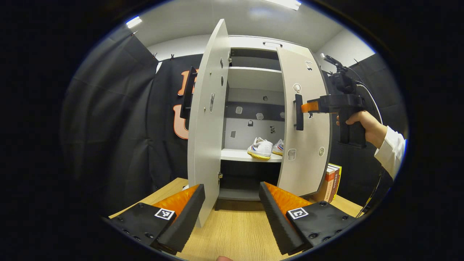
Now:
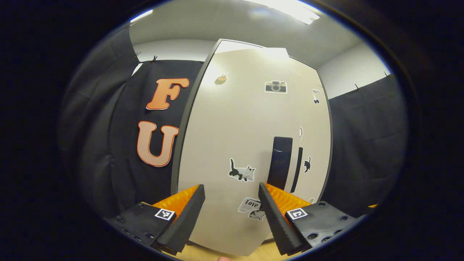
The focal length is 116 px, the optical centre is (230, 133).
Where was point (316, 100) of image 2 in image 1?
[309, 68]
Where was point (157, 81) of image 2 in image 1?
[182, 73]
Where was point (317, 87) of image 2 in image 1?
[309, 59]
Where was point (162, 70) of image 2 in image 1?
[183, 64]
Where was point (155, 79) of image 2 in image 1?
[180, 72]
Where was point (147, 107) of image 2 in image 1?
[178, 94]
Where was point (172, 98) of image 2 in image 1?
hidden
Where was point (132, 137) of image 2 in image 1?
[167, 120]
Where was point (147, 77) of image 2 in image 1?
[171, 71]
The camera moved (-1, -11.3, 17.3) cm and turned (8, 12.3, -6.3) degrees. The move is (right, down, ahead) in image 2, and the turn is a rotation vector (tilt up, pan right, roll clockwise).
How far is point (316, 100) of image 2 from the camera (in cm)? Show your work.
Match in image 1: (309, 68)
Lens distortion: too large to triangulate
Depth ≈ 31.4 cm
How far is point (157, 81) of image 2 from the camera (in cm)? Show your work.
Match in image 1: (182, 73)
Lens distortion: too large to triangulate
Depth ≈ 69.4 cm
